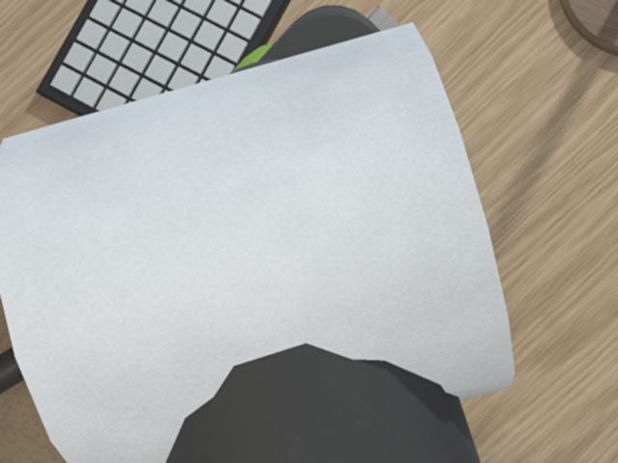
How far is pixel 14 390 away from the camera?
704 mm

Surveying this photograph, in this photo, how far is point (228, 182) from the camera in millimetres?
203

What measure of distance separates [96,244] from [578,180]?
0.545 metres

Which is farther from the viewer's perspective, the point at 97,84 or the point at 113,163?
the point at 97,84

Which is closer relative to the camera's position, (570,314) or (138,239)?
(138,239)

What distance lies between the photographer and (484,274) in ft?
0.659

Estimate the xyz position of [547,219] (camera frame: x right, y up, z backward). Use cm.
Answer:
(16.7, 0.8, -69.3)

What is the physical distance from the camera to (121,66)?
28.02 inches

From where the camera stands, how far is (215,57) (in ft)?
2.311

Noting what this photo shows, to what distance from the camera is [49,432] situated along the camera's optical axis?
0.681 ft

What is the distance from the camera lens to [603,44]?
27.20 inches

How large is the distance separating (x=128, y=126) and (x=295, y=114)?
0.126ft

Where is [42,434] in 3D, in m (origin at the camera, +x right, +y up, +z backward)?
(-0.187, -0.143, -0.699)

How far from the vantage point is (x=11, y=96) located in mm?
730

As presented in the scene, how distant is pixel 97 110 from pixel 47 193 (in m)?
0.515

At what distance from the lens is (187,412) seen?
20.9cm

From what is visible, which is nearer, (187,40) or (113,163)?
(113,163)

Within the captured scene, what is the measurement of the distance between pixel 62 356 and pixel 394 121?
83 mm

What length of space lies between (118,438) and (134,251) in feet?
0.136

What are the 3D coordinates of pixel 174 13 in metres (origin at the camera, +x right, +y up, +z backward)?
(-0.096, 0.156, -0.711)
